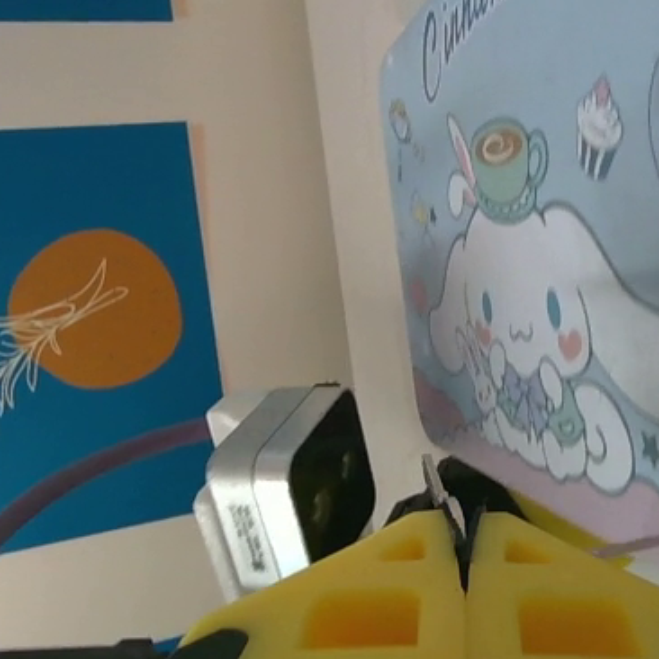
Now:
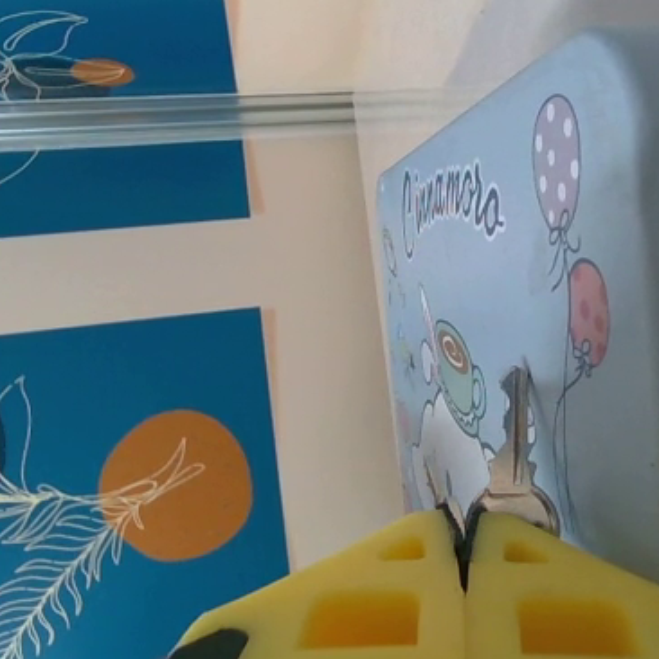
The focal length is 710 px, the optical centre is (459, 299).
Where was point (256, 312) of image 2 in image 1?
[182, 127]
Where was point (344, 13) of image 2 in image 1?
out of view
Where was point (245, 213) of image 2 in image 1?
[167, 17]
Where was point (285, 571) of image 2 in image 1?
[219, 401]
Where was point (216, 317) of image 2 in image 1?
[137, 130]
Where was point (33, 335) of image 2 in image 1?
out of view
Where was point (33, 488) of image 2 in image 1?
out of view
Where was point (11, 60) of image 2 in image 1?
out of view
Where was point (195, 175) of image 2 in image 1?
out of view
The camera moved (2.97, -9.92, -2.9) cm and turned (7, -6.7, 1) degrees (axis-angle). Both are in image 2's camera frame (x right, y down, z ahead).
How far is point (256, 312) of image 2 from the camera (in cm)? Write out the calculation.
Match in image 1: (182, 127)
Lens distortion: small
Without the rotation = (182, 127) rotated by (-7, 6.7, -1) degrees = (277, 225)
Shift in y = 225 - 312 = -87 px
Pixels from centre = 225 - 299 = -74 px
Depth = (focal length * move down - pixels from centre * move ahead) / shift = (710 * (-9.92) - (-74) * (-2.9)) / (-87) = (-7043.2 - 214.6) / (-87) = -7257.8 / (-87) = 83.4 cm
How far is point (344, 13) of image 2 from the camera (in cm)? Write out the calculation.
Match in image 1: out of view, so can't triangulate
Depth by eye: about 68.8 cm
